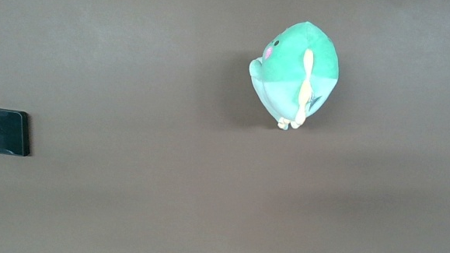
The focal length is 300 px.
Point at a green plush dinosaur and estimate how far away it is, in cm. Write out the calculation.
Pixel: (294, 75)
Edge pixels: (267, 45), (323, 102)
Size in pixels = √((323 − 267)² + (102 − 45)²) = 80 px
Real size ≈ 10.7 cm
Depth = focal length × real size ÷ size in pixels = 300 × 10.7 ÷ 80 = 40.1 cm
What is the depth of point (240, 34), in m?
0.532
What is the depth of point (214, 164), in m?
0.585
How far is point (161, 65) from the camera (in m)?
0.543
